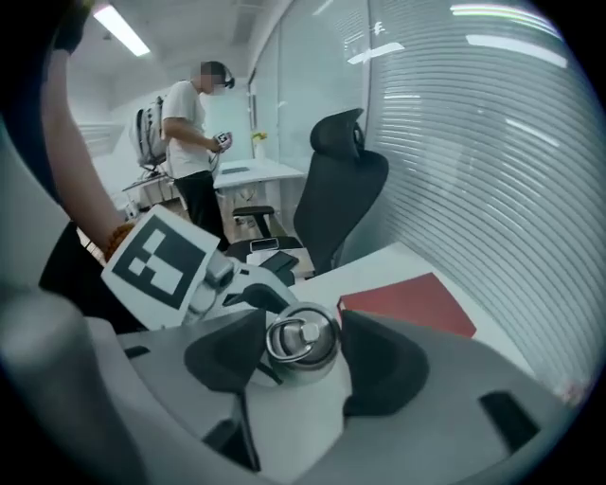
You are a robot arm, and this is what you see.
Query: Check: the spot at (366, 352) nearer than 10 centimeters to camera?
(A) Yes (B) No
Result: A
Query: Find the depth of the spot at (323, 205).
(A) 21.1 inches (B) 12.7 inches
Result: A
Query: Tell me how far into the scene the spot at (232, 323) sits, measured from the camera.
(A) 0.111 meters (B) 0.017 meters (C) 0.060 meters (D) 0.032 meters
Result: C
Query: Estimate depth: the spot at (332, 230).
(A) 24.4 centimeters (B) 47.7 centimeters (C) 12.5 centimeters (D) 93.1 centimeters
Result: B
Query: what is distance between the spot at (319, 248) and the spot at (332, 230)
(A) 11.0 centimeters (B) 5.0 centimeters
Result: A
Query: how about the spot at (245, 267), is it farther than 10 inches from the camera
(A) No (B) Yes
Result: A
